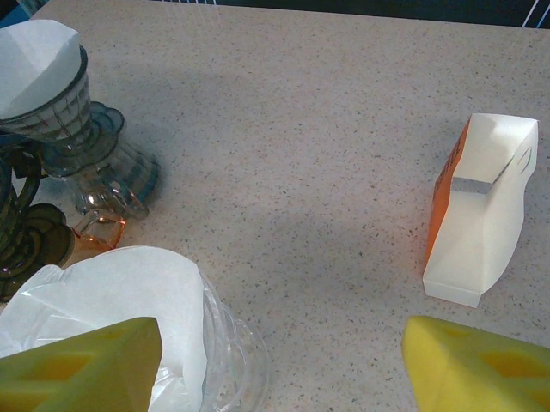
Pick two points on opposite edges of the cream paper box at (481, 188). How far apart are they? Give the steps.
Real span ≈ 16.9 cm
Edges: (457, 302), (498, 115)
Span in the image = √((498 − 457)² + (302 − 115)²) = 191 px
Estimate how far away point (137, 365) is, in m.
0.080
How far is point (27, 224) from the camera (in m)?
0.292
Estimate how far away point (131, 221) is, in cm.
39.7
